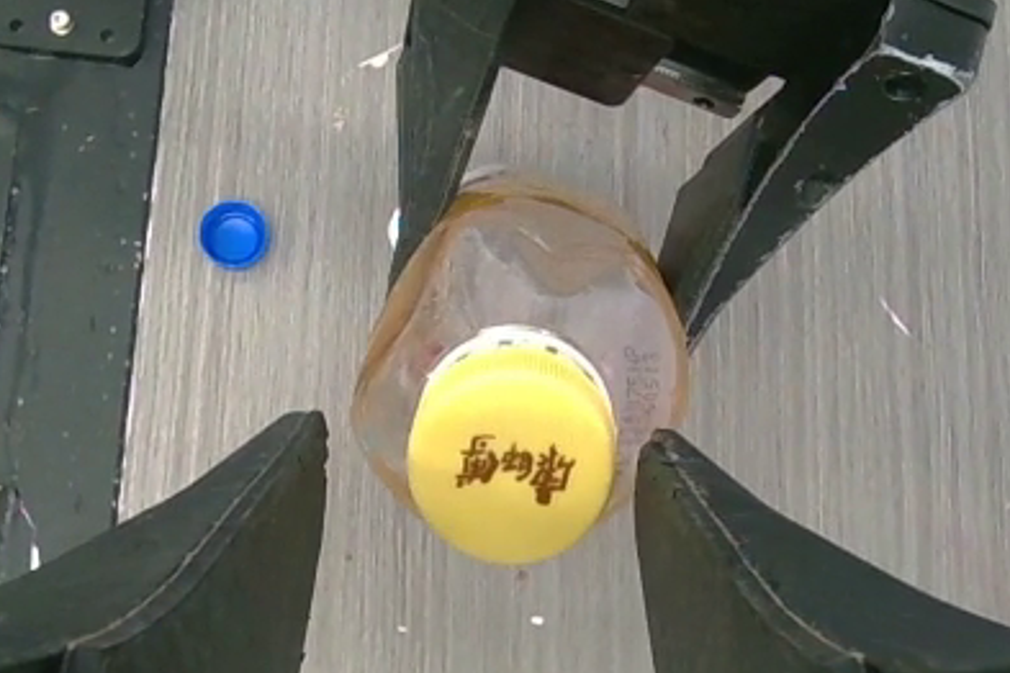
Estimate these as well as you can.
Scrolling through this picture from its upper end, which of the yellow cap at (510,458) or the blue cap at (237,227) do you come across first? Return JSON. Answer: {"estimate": "the blue cap"}
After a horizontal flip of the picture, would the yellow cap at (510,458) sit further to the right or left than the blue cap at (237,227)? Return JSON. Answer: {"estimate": "left"}
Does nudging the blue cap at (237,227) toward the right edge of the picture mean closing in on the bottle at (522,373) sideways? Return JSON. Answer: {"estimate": "yes"}
